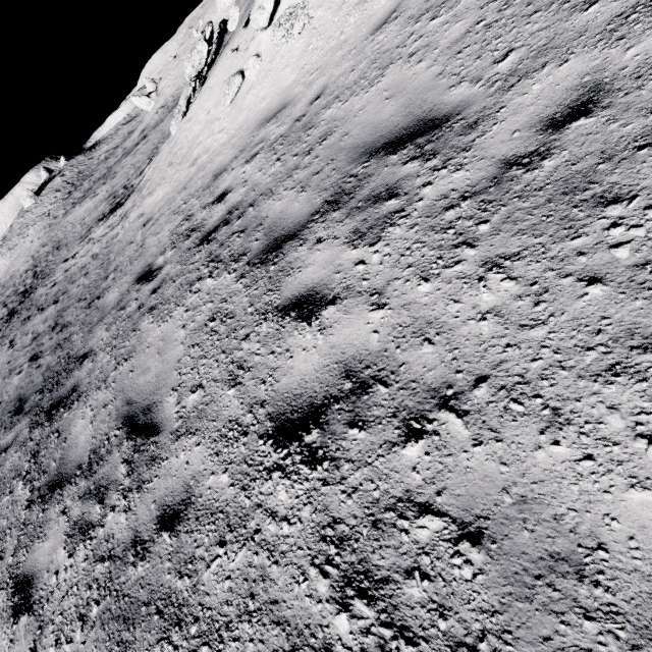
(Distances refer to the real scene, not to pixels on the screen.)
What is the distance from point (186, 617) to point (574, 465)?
2.41m

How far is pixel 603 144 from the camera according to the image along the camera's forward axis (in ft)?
6.31

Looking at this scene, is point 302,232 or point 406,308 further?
point 302,232

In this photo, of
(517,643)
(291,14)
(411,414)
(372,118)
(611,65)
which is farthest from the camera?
(291,14)

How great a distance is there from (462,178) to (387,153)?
105cm

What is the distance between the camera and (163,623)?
215cm

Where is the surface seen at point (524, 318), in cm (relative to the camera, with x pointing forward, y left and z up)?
(174, -106, 4)

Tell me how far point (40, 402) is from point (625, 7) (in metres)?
9.52

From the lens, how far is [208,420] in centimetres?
293

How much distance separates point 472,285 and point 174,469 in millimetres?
2842

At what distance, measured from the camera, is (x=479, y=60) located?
3000mm

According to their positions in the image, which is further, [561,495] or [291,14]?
[291,14]

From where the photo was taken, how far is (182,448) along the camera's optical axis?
2.96 meters

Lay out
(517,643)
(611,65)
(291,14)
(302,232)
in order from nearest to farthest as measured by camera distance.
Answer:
(517,643) < (611,65) < (302,232) < (291,14)

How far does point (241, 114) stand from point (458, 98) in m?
6.36

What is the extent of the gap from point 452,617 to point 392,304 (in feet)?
5.48

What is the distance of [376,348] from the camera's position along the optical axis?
221cm

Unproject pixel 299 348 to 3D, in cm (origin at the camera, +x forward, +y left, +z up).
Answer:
(267, 22, -19)

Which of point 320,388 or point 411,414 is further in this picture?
point 320,388

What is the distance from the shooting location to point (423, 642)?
136 centimetres

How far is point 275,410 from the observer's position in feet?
8.21

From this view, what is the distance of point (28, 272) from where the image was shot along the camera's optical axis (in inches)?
1131

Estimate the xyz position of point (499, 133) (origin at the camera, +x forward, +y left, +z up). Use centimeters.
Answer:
(246, -131, 145)
